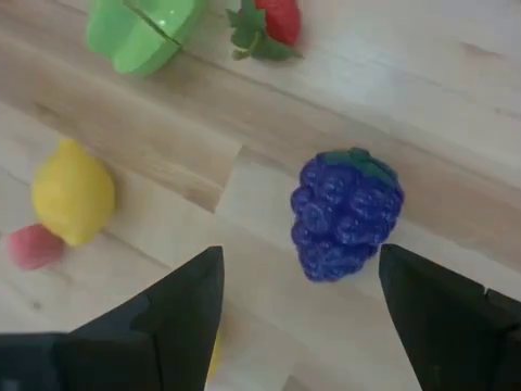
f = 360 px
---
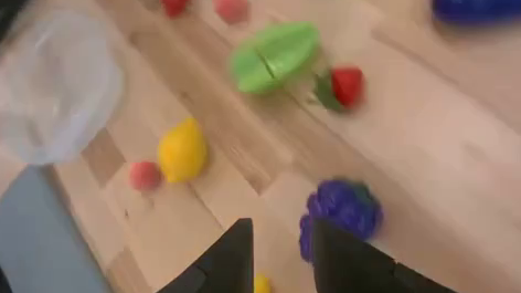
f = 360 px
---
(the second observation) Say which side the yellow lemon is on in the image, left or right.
Left.
